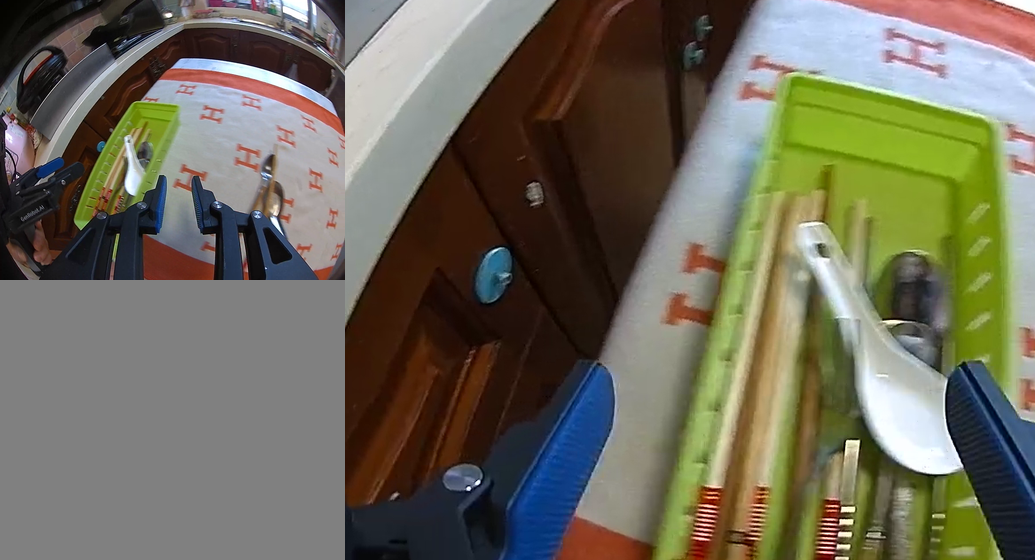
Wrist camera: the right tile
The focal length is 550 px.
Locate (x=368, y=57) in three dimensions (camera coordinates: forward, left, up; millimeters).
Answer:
(211, 158, 99)

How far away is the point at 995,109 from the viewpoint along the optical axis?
0.308 m

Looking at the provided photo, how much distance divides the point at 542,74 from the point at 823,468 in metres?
0.289

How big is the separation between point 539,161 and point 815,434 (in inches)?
10.52

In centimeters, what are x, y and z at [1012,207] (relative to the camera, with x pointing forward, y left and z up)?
(27.2, -18.4, 4.0)

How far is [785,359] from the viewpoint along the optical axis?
0.233m

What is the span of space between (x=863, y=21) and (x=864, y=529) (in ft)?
1.105

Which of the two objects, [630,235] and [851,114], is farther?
[630,235]

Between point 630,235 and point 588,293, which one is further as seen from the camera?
point 630,235

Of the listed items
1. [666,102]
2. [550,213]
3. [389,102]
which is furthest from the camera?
[666,102]

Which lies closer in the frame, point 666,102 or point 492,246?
point 492,246

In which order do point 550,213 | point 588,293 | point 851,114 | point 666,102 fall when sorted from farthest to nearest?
point 666,102 > point 588,293 > point 550,213 > point 851,114

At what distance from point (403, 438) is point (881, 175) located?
1.025 ft

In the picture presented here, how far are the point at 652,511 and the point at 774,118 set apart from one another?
0.183m

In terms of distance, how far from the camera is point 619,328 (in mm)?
252

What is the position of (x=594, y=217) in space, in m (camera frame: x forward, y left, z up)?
(0.507, 0.090, 0.057)

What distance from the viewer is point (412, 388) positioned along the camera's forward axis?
28.8cm

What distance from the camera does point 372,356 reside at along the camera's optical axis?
24.1cm

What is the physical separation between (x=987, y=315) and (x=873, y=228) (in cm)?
7.8

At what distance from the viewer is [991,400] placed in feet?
0.290

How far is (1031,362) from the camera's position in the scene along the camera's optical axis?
229 mm

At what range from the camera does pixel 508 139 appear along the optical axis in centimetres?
32.0

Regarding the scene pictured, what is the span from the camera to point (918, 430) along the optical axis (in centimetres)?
20.2
